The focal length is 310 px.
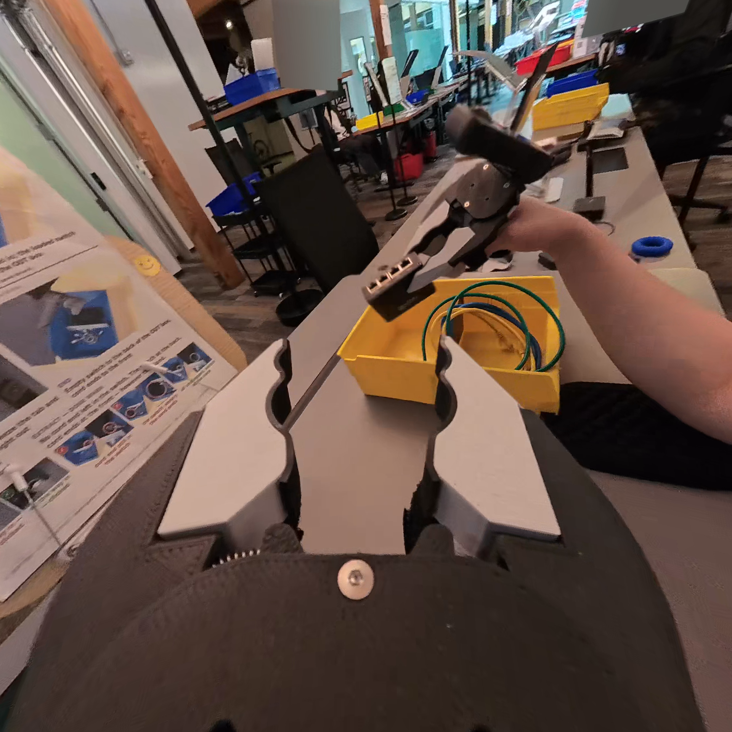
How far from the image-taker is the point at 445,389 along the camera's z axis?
0.101 m

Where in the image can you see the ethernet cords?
(531, 341)

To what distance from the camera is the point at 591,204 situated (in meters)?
0.836

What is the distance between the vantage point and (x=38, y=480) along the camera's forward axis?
11.06 inches

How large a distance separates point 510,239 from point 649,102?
6.333 ft

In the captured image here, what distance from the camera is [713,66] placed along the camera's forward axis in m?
1.190

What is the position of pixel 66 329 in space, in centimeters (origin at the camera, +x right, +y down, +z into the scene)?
(-30.1, -3.7, 30.9)

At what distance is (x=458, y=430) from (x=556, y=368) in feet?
1.287

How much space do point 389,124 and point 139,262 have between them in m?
4.094

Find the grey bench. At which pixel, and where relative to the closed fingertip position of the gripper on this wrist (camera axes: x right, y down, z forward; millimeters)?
(356, 455), offset (-13, 144, 292)

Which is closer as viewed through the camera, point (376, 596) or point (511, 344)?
point (376, 596)

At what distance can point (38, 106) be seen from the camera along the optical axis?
2.659 meters

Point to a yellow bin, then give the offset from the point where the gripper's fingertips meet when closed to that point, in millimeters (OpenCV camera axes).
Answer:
(396,370), offset (44, 21, 283)

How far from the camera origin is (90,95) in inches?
127.47

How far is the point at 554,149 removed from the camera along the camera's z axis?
1.278 m

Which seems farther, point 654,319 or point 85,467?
point 654,319

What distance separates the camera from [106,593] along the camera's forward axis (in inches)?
2.06

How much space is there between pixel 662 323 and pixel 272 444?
16.62 inches

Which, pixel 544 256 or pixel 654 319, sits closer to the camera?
pixel 654 319

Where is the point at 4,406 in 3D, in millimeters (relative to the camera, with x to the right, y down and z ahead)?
(-322, 36, 273)
